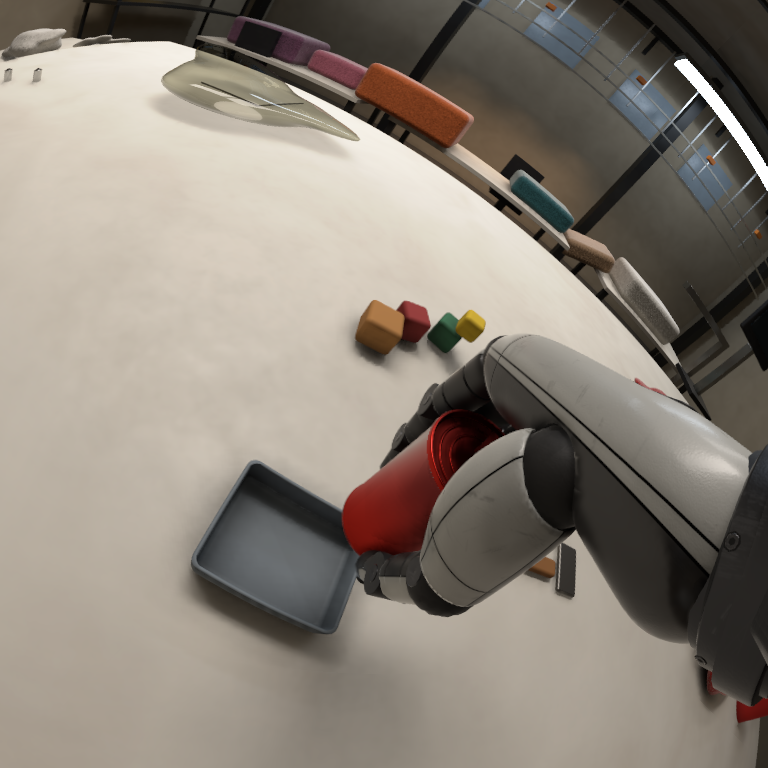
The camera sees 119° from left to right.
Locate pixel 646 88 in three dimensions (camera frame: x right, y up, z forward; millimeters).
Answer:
(3924, 4417, 3225)

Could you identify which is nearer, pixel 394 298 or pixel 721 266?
pixel 394 298

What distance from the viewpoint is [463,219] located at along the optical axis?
3.952 feet

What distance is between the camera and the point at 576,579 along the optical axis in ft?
1.646

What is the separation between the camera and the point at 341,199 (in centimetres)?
81.8

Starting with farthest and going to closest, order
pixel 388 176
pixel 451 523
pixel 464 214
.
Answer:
pixel 464 214 → pixel 388 176 → pixel 451 523

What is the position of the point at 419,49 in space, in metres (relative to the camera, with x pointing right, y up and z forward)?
(0.542, 5.103, 3.977)

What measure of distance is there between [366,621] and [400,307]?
46.3 centimetres

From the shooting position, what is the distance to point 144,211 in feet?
1.563

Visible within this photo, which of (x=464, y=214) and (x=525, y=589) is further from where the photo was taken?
(x=464, y=214)

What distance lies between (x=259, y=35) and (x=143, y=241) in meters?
3.613

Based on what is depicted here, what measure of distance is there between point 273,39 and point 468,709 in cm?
419.2

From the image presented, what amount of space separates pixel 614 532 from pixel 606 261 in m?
3.928

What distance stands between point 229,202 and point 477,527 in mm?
705

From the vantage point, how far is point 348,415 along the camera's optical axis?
0.468 meters

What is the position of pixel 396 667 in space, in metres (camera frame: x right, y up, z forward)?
(0.013, -0.295, 0.305)

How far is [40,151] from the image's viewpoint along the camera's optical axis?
0.408m

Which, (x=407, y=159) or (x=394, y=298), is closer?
(x=394, y=298)

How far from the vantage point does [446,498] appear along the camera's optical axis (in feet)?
0.373

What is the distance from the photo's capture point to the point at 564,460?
90 mm

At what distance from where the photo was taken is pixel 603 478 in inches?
2.97

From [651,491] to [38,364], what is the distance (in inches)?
19.23

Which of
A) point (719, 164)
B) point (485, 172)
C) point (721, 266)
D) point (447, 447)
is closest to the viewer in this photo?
point (447, 447)
